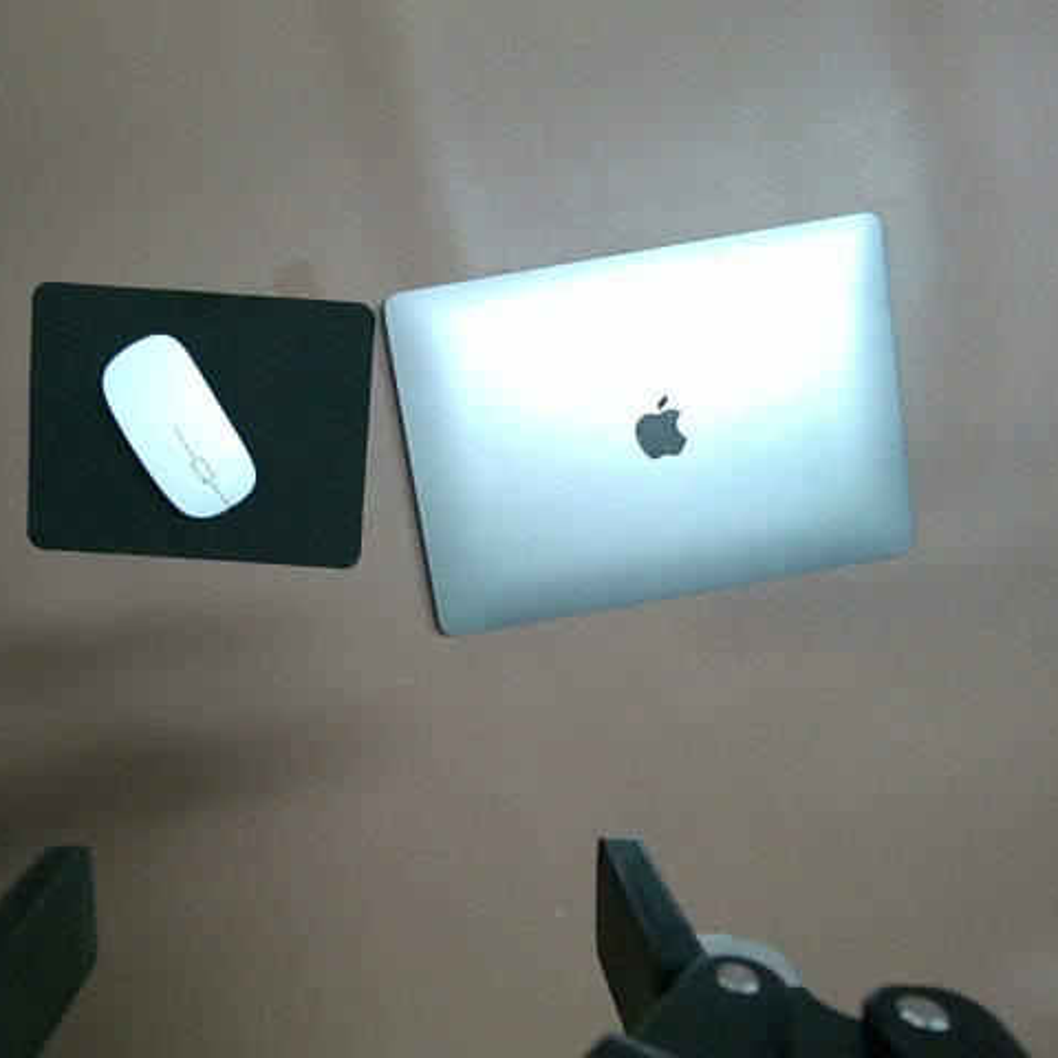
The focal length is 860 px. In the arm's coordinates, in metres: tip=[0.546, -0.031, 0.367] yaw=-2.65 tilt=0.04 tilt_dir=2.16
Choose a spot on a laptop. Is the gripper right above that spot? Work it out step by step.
Laptop: pixel (653, 424)
Where the gripper would land: (385, 560)
Gap right in the picture ≈ 0.166 m
Gap up in the picture ≈ 0.080 m
Picture right, in the arm's axes = (cos(yaw), sin(yaw)) = (cos(-2.65), sin(-2.65)) = (-0.882, -0.472)
Picture up, in the arm's axes = (-sin(yaw), cos(yaw)) = (0.472, -0.882)
Move = gap right · picture right + gap up · picture up = 0.166 · (-0.882, -0.472) + 0.080 · (0.472, -0.882) = (-0.109, -0.149) m
Goal = tip + move = (0.546, -0.031) + (-0.109, -0.149) = (0.437, -0.180) m
Distance to move = √((-0.109)² + (-0.149)²) = 0.185 m
Lined up (within 0.02 m)? 0.185 ≥ 0.02, so no
